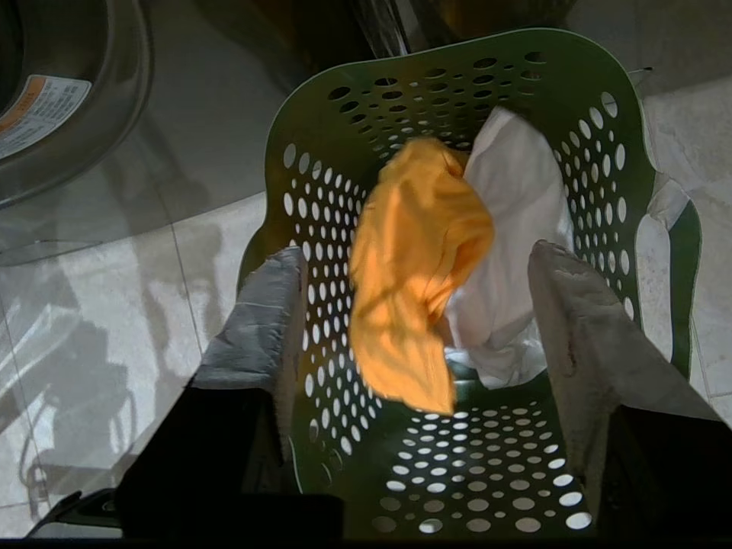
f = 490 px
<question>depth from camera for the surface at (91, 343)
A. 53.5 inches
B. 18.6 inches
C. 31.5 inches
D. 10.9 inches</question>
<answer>C</answer>
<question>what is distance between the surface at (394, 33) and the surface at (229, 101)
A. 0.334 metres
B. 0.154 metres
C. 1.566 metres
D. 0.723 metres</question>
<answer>B</answer>
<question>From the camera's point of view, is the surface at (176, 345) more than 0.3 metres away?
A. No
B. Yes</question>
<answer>B</answer>
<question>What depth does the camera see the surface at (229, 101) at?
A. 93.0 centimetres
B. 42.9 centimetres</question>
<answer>B</answer>
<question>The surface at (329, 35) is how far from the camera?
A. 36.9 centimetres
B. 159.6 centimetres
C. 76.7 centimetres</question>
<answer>A</answer>
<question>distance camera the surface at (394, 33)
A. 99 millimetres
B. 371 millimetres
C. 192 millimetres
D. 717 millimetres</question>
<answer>B</answer>
